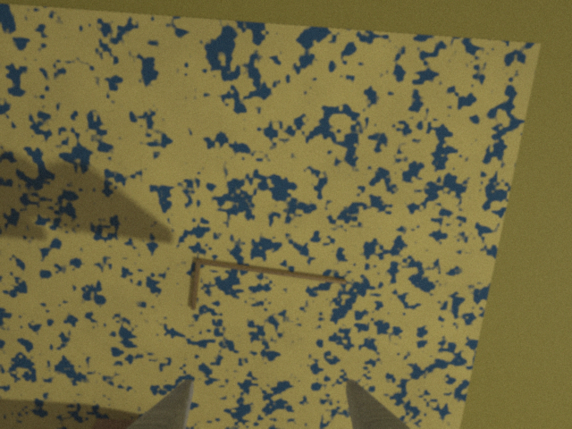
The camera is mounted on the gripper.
### How far is the hex key at 252,269 located from the surface at 190,240 in cm?
about 3.8 cm

### How far back from the lens is the hex key at 252,269 in cm?
about 24.1 cm

### Could you check if the surface at 32,205 is closer to the camera than 10 cm? Reply YES or NO.
NO

